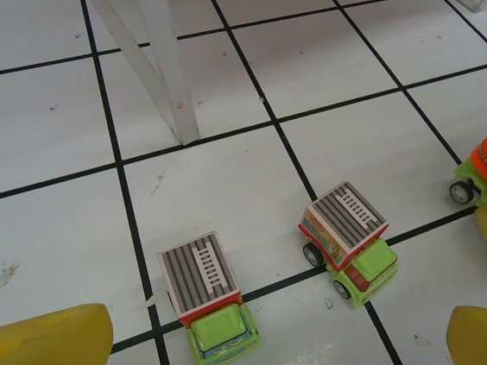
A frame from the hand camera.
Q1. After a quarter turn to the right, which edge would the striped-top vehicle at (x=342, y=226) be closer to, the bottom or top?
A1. bottom

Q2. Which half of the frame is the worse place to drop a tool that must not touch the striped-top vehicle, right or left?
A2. right

